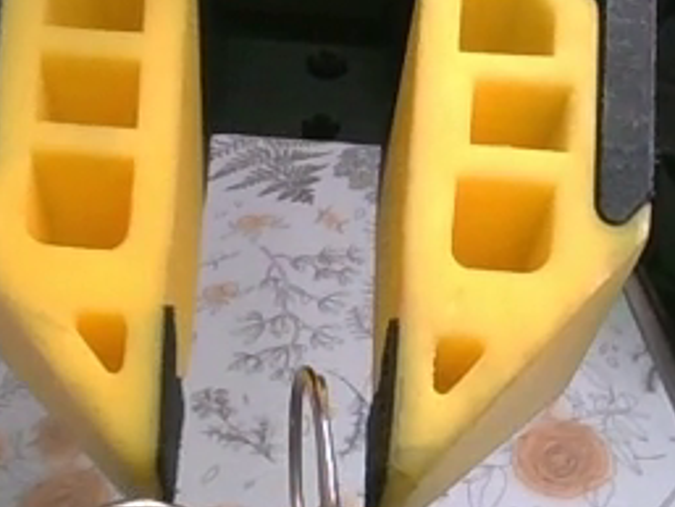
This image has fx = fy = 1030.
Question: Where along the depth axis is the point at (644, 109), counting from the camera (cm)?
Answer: 11.0 cm

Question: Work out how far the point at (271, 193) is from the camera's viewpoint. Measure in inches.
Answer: 22.9 in

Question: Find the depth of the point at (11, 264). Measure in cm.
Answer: 10.1 cm

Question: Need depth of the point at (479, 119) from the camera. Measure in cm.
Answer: 11.3 cm

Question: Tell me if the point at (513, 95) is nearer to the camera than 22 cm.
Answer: Yes

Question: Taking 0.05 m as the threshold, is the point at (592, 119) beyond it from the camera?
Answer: Yes

